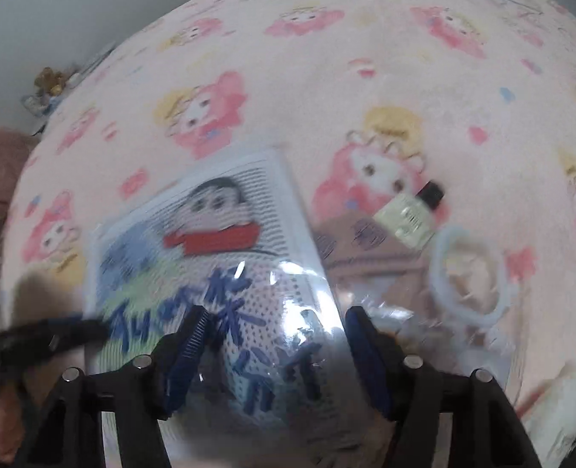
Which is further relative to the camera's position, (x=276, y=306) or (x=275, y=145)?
(x=275, y=145)

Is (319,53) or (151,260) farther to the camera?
(319,53)

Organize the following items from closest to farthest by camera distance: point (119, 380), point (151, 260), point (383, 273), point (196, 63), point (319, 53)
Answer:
point (119, 380) < point (383, 273) < point (151, 260) < point (319, 53) < point (196, 63)

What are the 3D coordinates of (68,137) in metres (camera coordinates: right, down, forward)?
(-0.310, -0.141, 0.257)

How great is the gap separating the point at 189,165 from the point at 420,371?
198mm

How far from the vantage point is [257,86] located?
0.655ft

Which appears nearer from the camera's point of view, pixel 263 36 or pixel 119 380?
pixel 119 380

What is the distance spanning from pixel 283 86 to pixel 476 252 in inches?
7.36

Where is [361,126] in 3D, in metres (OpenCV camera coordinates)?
(0.052, -0.075, 0.168)

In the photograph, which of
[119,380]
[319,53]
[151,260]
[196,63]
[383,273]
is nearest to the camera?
[119,380]

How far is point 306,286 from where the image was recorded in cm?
13.2

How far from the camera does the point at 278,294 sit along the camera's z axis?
0.132 m

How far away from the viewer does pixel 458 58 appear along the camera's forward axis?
0.543ft

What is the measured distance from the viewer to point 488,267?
0.120 m

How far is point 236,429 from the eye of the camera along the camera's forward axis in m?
0.112

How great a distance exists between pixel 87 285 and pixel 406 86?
0.305 m

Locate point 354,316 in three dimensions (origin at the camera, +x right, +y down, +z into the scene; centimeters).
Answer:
(2.9, 3.5, 10.6)

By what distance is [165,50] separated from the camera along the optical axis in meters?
0.278

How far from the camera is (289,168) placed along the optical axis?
170mm

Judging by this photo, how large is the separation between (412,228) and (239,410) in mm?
137

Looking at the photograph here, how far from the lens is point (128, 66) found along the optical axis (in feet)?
0.998

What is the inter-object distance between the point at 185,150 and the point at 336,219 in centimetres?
13.7

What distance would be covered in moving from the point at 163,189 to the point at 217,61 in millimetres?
154
